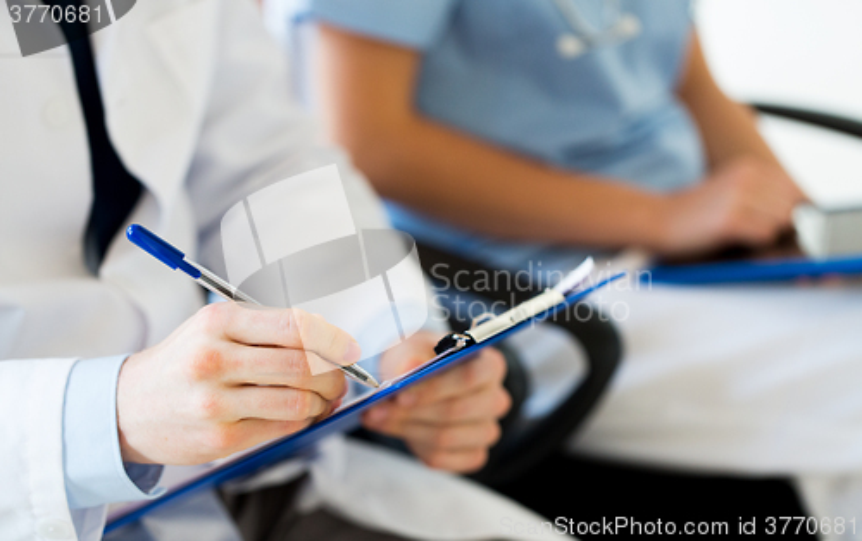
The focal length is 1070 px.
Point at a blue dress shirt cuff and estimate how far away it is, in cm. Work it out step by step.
Pixel: (99, 440)
Edge pixels: (85, 360), (111, 502)
Size in the image = √((111 − 85)² + (502 − 360)²) = 144 px
True size ≈ 6.7 cm
Depth = focal length × true size / size in the image = 1070 × 6.7 / 144 = 49.8 cm
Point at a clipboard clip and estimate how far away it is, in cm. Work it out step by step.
Pixel: (516, 312)
Edge pixels: (435, 352), (593, 266)
Size in the image = √((593 − 435)² + (352 − 266)²) = 180 px
True size ≈ 8.8 cm
Depth = focal length × true size / size in the image = 1070 × 8.8 / 180 = 52.3 cm
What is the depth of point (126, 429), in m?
0.495
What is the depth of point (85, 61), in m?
0.617
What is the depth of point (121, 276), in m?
0.608
